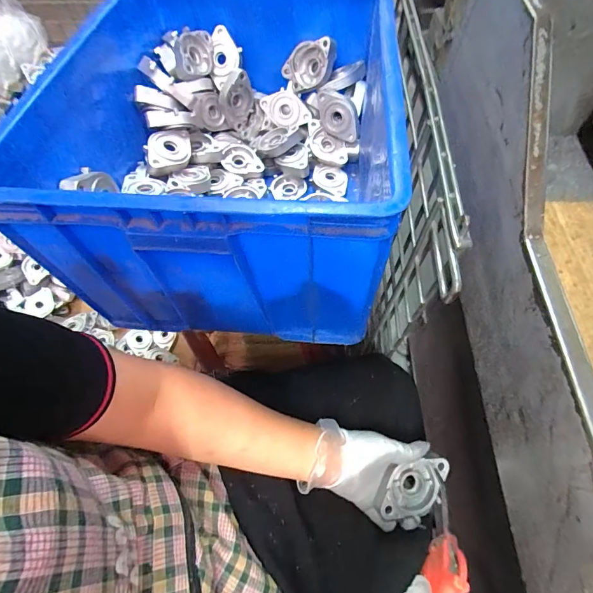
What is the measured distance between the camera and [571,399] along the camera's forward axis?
0.262m

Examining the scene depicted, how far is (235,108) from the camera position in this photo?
2.161 ft

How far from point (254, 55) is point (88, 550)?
0.792 metres

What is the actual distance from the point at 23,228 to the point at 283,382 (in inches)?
13.55

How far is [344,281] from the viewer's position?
0.399m

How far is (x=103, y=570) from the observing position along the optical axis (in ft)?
0.775

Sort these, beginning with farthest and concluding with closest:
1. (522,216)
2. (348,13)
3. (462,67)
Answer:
(348,13) → (462,67) → (522,216)

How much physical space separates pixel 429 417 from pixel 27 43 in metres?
1.407

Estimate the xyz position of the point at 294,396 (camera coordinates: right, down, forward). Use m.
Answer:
(-0.002, 0.130, 0.488)

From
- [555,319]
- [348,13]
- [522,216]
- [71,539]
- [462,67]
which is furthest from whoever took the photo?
[348,13]

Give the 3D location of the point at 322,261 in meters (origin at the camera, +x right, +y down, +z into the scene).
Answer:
(0.027, -0.036, 0.362)

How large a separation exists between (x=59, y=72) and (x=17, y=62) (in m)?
0.773

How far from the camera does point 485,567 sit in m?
0.588

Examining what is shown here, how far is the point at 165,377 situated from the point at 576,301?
1.257 ft

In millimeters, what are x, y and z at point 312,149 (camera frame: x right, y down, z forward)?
(32, -290, 698)

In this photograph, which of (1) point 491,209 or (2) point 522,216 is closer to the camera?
(2) point 522,216

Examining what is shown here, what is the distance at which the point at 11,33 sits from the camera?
2.959ft

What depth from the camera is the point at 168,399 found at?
1.196 ft

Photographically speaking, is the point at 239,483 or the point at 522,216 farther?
the point at 239,483

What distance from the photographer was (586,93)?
527mm

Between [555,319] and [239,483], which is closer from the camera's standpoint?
[555,319]

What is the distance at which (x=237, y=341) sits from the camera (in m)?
1.048

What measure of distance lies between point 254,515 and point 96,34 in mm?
646
